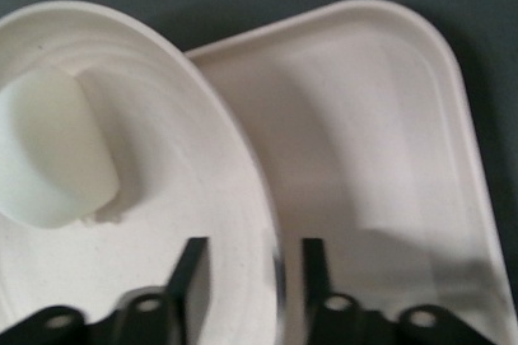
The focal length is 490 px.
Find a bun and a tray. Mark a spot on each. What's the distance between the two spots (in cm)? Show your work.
Bun: at (40, 150), depth ~ 17.8 cm
Tray: at (374, 161), depth ~ 17.7 cm
Offset across the image ~ 12.1 cm
Depth offset = 17.8 - 17.7 = 0.1 cm
Total distance = sqrt(offset across the image**2 + depth offset**2) = sqrt(12.1**2 + 0.1**2) = 12.1 cm
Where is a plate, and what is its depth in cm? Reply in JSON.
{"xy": [18, 289], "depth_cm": 24.2}
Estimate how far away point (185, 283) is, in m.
0.135
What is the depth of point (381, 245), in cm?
17.5
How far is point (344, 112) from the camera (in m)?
0.183
